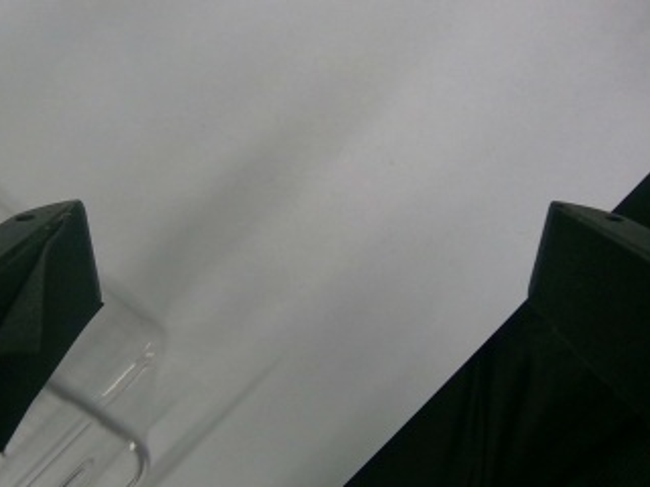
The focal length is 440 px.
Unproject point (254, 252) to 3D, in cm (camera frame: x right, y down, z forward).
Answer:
(-2.9, 0.4, 18.1)

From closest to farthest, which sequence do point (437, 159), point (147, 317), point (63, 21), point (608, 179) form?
point (63, 21), point (147, 317), point (437, 159), point (608, 179)

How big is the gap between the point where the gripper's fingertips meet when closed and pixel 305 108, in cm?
8.4

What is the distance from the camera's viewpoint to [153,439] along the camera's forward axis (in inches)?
7.21

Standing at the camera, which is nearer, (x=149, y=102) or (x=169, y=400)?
(x=149, y=102)

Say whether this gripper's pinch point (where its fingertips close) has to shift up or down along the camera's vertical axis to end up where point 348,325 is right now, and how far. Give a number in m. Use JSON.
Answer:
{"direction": "down", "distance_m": 0.041}

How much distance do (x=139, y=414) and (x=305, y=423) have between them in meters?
0.073

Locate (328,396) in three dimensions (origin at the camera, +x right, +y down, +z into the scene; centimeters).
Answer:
(0.1, 7.1, 20.3)

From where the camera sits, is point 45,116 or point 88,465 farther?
point 88,465

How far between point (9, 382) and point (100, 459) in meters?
0.146

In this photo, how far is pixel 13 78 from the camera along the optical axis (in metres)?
0.144

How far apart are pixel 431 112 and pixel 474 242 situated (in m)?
0.063

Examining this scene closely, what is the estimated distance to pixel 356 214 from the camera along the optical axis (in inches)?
7.48

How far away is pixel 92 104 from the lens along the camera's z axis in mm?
153

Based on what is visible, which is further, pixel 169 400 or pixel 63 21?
pixel 169 400

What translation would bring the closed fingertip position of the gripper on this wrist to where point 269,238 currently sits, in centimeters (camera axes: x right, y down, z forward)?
(-2.0, 0.2, 7.3)

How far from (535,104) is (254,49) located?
0.128 m

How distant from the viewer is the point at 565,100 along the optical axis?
0.209 m

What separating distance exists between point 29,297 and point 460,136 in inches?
6.99

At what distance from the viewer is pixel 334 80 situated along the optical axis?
17.6 centimetres

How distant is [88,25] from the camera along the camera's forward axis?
14.8cm

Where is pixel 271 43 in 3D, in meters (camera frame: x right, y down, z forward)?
(-0.021, -0.076, 0.167)

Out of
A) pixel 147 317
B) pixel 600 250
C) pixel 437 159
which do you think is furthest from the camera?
pixel 437 159

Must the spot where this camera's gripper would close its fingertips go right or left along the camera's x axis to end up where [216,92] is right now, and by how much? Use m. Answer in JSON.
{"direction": "left", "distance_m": 0.038}

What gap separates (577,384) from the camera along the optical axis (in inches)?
12.13

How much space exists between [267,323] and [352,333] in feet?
0.130

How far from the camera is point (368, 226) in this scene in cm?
19.3
